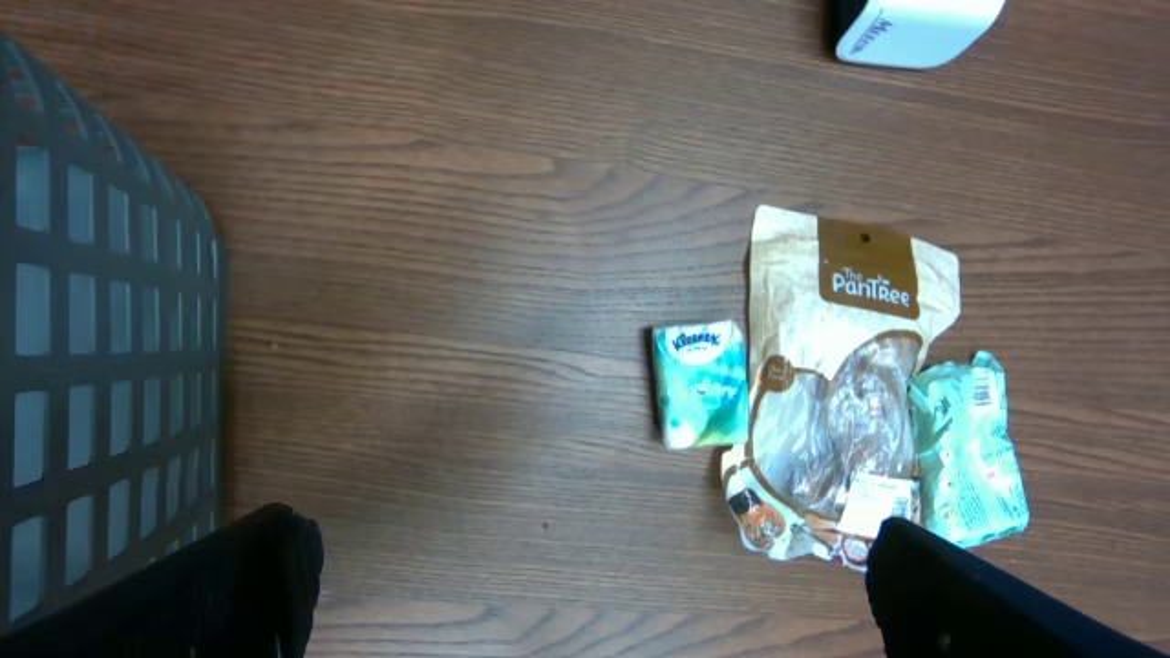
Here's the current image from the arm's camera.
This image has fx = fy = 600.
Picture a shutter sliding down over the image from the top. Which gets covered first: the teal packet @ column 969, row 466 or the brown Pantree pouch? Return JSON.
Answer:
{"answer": "the brown Pantree pouch"}
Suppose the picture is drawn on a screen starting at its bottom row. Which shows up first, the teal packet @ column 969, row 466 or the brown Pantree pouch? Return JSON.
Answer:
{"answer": "the teal packet"}
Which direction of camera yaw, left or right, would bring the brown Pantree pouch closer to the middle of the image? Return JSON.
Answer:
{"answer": "right"}
